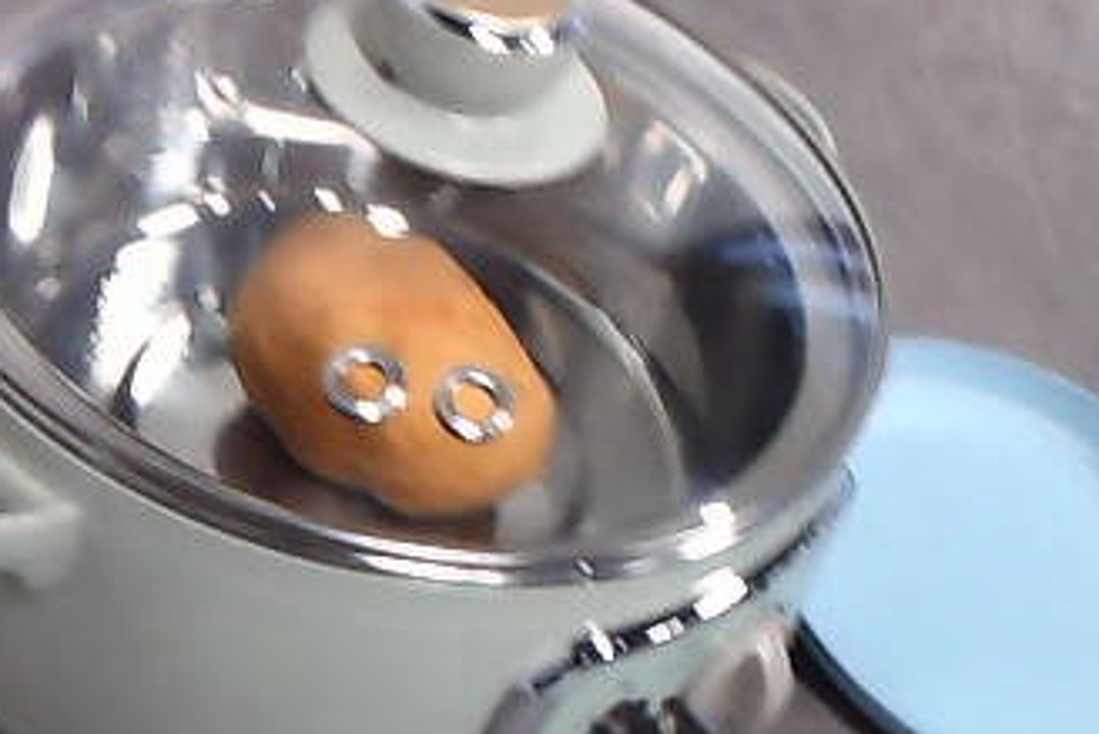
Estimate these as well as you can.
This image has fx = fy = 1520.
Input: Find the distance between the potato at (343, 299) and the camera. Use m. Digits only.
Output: 0.385
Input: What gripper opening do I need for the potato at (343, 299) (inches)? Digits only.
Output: 2.6
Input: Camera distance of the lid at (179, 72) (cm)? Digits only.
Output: 41.3
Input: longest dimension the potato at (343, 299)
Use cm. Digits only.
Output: 9.3
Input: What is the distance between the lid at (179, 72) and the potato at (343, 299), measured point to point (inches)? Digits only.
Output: 3.4
